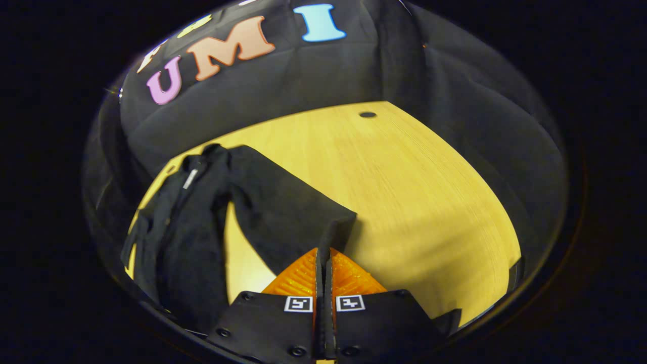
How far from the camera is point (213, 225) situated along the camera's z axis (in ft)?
0.777

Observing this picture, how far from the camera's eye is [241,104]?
52.0 cm

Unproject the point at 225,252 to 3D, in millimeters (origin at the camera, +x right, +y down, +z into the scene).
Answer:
(-142, 93, 208)

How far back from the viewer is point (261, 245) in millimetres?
203

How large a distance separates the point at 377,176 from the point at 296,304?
0.802 ft

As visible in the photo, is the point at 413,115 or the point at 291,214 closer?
the point at 291,214

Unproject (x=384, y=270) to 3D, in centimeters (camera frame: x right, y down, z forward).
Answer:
(7.3, 9.3, 16.0)

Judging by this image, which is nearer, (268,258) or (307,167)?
(268,258)

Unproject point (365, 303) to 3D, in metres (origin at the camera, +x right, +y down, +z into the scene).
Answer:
(0.022, 0.058, 0.063)

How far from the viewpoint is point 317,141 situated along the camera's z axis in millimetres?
369

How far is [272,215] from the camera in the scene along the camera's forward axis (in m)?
0.239

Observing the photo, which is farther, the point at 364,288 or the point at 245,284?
the point at 245,284

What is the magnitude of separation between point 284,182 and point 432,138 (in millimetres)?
361

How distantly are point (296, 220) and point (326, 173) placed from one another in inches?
4.43

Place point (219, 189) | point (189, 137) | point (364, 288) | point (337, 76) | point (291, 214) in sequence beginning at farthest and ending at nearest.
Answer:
point (189, 137)
point (337, 76)
point (219, 189)
point (291, 214)
point (364, 288)

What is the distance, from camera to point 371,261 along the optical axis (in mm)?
171

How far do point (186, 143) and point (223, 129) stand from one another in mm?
246

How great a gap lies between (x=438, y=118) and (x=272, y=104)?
77.5 cm

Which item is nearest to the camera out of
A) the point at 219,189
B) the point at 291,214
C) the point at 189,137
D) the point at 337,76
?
the point at 291,214

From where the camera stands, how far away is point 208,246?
0.211 m

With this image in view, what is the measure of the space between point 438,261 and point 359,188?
0.549 ft

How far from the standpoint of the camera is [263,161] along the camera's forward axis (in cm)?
33.7

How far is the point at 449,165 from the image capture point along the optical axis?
246mm
